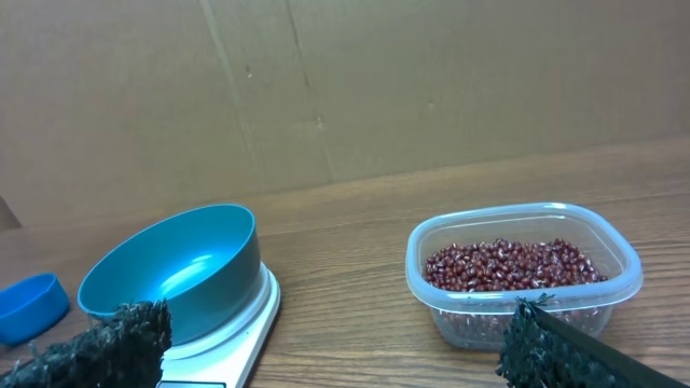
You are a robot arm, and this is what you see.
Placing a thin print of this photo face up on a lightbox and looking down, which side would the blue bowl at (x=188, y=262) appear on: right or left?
left
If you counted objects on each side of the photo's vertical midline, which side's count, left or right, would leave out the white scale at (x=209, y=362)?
right
